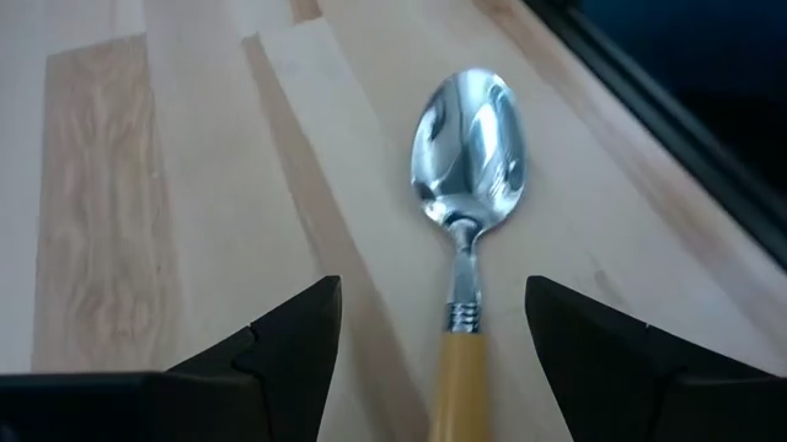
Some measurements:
Query: From what you can see on screen, is the orange handle at (461, 392) up or down from the spoon at (474, 161)?
(A) up
(B) down
Result: B
Query: to line up with the spoon at (474, 161), should the gripper go left or right?
(A) right
(B) left
Result: A
Query: Looking at this image, if the gripper moves 6.1 centimeters forward, will the fingertips stop short of the spoon at (474, 161)?
(A) No
(B) Yes
Result: A
